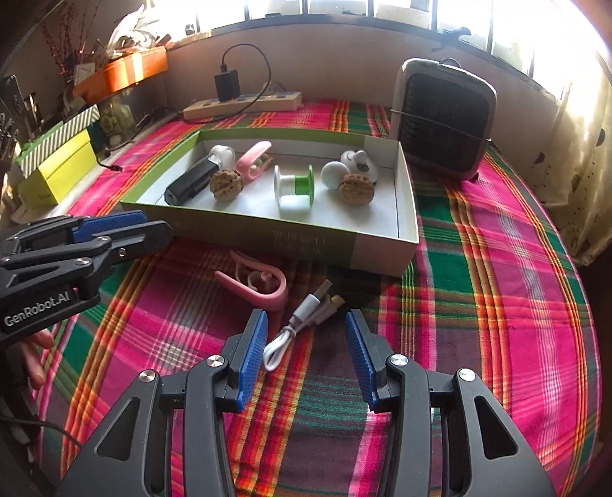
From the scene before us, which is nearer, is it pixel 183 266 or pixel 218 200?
pixel 183 266

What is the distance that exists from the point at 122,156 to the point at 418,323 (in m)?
0.520

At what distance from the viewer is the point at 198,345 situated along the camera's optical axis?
0.405 feet

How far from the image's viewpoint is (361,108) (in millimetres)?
403

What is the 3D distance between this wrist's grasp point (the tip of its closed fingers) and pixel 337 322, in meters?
0.019

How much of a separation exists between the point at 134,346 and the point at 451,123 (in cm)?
33.7

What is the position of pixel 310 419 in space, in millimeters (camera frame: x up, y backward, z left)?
(-82, -98, -3)

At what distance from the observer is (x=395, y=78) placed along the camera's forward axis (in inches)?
14.64

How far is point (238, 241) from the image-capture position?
0.522 ft

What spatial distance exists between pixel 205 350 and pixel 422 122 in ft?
0.914

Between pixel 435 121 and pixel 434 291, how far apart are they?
176mm

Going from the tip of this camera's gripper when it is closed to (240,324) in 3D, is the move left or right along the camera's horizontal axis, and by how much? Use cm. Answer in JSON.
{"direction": "left", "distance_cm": 3.9}

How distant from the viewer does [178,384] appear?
0.066m

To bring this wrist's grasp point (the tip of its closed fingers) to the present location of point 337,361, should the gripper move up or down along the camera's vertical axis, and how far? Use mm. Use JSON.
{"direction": "down", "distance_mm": 21}

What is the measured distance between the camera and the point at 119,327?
12.6 cm

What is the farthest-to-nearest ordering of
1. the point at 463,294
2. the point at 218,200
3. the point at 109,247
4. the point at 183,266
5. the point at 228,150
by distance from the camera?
the point at 228,150
the point at 218,200
the point at 183,266
the point at 463,294
the point at 109,247

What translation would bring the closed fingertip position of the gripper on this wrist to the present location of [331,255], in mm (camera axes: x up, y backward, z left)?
(37, -18, -16)

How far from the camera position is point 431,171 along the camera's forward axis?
0.233 metres

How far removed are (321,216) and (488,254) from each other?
0.153 meters

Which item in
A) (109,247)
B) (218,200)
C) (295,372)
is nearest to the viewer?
(109,247)

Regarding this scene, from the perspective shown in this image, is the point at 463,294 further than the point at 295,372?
Yes

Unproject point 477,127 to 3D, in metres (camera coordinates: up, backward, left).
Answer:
(0.132, -0.166, -0.178)

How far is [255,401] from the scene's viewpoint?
104mm

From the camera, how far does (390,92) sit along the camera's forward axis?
401 mm

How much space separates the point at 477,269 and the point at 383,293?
9.0 cm

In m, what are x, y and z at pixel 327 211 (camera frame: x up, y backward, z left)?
(0.037, -0.190, -0.019)
